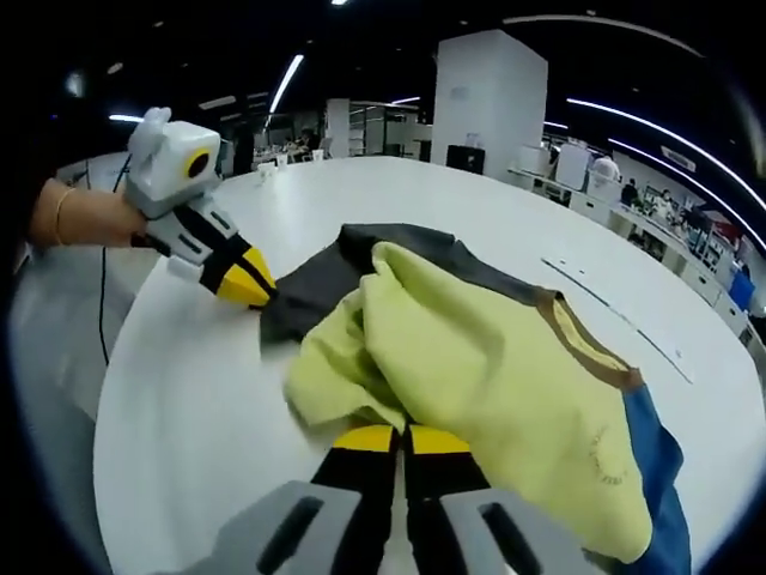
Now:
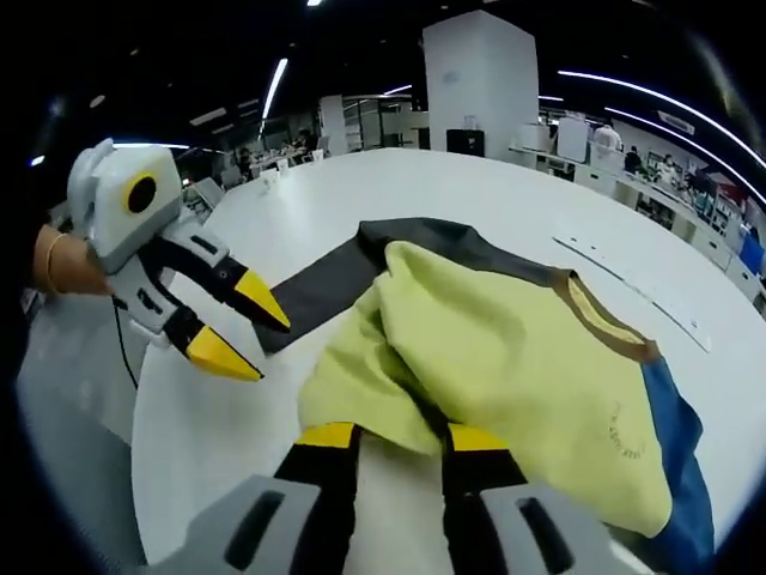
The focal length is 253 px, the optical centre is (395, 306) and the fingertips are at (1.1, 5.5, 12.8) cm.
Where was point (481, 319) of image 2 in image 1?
[463, 330]
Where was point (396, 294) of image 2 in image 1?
[380, 296]
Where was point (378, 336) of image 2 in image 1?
[361, 335]
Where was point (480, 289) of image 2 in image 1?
[464, 300]
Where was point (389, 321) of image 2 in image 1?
[369, 323]
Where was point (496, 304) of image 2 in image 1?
[478, 318]
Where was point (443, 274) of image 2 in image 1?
[428, 283]
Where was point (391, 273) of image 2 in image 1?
[378, 275]
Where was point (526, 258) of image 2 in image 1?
[511, 275]
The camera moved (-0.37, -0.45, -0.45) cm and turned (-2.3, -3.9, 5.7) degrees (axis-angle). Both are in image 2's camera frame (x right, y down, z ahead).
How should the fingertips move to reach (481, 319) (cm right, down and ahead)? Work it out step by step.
Same point in image 1: (463, 330)
Lens distortion: small
Without the rotation = (463, 330) rotated by (2.3, 3.9, -5.7) degrees = (483, 312)
Shift in y = 312 - 319 = -7 px, too small to triangulate
Estimated depth ≈ 15.1 cm
Right of the camera ≈ 5.4 cm
Down from the camera ≈ 0.8 cm
From the fingertips = (right, down, depth) - fingertips = (5.4, 0.8, 15.1) - (1.1, 5.5, 12.8) = (4.3, -4.7, 2.3) cm
Is that point where the fingertips would close? no
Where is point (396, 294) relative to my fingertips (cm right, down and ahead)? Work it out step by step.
Same point in image 1: (380, 296)
Lens distortion: small
Without the rotation = (380, 296) rotated by (2.3, 3.9, -5.7) degrees = (396, 287)
Shift in y = 287 - 294 = -7 px, too small to triangulate
Estimated depth ≈ 17.3 cm
Right of the camera = (x - centre x) × depth / focal length = (396 - 395) × 17.3 / 253 = 0.1 cm
Down from the camera = (y - centre y) × depth / focal length = (294 - 306) × 17.3 / 253 = -0.8 cm
From the fingertips = (right, down, depth) - fingertips = (0.1, -0.8, 17.3) - (1.1, 5.5, 12.8) = (-1.0, -6.3, 4.5) cm
Is that point where the fingertips would close? no
